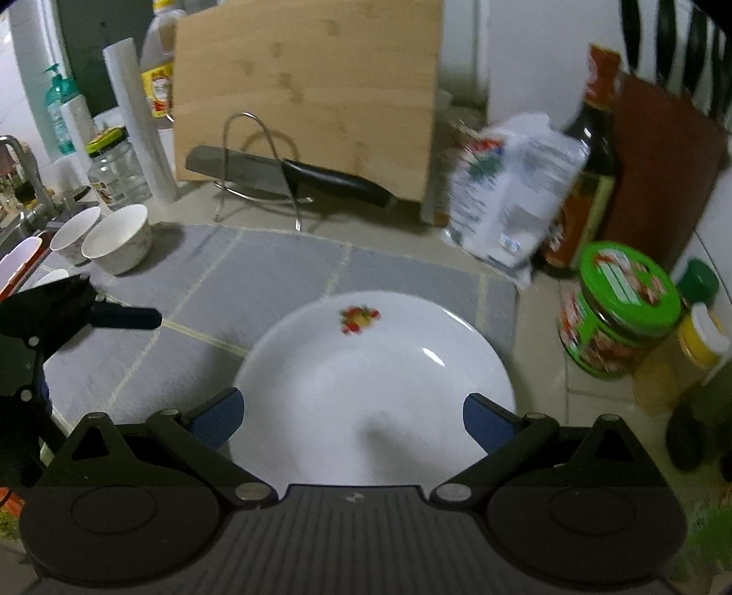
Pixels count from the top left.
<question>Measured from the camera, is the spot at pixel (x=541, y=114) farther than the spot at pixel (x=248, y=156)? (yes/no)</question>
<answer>No</answer>
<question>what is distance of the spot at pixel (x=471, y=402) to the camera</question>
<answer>5.0 in</answer>
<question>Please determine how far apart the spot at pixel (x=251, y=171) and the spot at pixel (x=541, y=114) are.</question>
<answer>13.1 in</answer>
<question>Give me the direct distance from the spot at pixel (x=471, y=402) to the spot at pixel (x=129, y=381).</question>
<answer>11.9 in</answer>
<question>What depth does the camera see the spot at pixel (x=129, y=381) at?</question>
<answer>10.6 in</answer>
